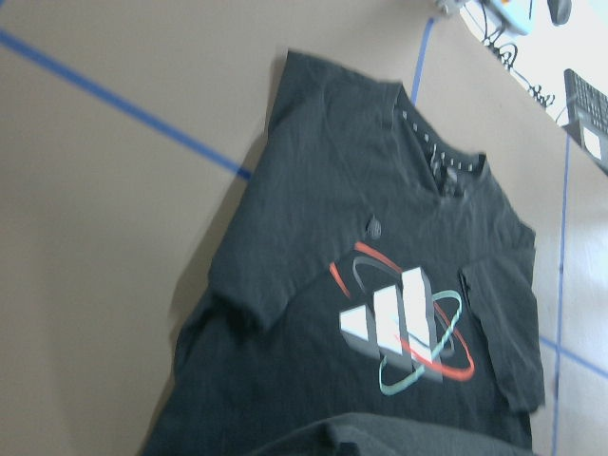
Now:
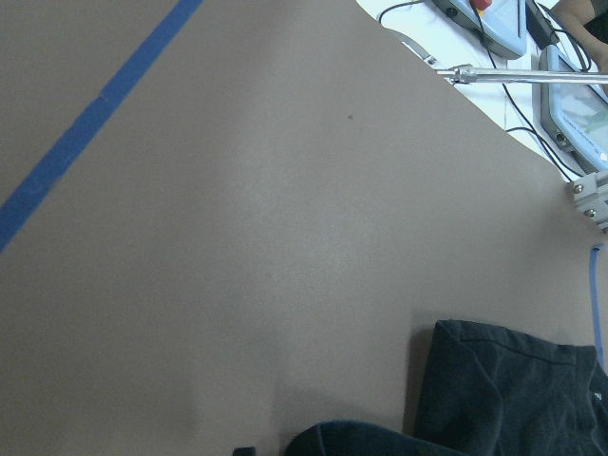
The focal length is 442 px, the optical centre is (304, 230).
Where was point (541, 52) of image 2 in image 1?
out of view
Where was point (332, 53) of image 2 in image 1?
out of view
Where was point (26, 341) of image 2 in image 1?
out of view
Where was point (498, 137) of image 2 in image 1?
out of view
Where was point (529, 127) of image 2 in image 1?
out of view
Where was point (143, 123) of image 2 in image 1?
out of view
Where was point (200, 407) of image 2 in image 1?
[159, 28]
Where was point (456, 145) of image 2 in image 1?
out of view
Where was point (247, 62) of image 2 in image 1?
out of view
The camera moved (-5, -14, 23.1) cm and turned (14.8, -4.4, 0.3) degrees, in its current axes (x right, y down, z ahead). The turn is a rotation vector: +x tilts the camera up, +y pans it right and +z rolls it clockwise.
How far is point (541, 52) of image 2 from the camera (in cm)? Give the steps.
Match in image 1: out of view, so can't triangulate
Estimated depth ≈ 84.3 cm
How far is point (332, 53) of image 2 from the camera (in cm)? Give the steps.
Match in image 1: out of view, so can't triangulate
Estimated depth ≈ 31.4 cm
